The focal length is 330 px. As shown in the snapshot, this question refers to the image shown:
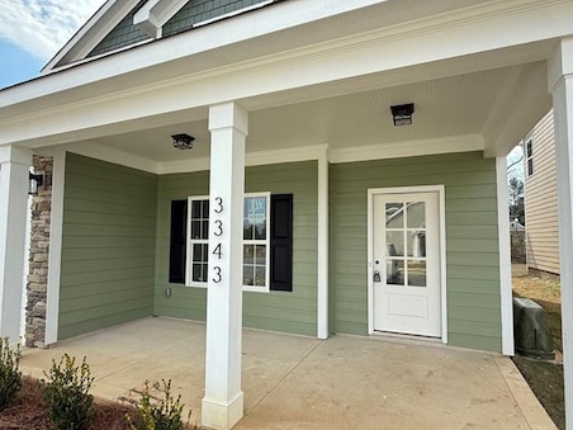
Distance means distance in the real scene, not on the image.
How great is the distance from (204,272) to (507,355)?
14.1 feet

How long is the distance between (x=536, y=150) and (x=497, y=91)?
8.79 m

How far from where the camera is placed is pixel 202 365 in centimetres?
351

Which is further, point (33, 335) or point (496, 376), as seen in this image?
point (33, 335)

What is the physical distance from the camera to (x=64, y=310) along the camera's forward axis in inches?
171

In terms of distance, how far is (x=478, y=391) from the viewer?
2966 mm

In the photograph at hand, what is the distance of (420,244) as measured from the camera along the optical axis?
14.7 feet

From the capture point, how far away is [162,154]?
17.2ft

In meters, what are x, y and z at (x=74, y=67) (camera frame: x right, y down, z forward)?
(-1.80, -1.25, 2.85)

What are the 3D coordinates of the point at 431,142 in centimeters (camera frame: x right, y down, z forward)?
(189, -94, 436)

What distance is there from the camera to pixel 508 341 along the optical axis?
12.8 ft

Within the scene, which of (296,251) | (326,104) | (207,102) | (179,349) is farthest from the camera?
(296,251)

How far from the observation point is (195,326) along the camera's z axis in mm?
5098

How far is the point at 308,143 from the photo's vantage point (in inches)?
182

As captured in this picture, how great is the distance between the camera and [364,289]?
4.63 metres

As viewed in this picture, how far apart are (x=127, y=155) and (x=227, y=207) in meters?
3.52

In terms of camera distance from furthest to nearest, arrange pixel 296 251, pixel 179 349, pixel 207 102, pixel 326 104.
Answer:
pixel 296 251 > pixel 179 349 > pixel 326 104 > pixel 207 102

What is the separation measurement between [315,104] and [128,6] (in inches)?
146

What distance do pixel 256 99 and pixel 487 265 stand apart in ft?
11.4

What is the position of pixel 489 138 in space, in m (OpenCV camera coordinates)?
(2.34, -0.87, 3.85)

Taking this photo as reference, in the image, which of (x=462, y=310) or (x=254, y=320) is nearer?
(x=462, y=310)

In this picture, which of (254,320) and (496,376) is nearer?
(496,376)

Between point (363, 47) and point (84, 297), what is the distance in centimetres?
466
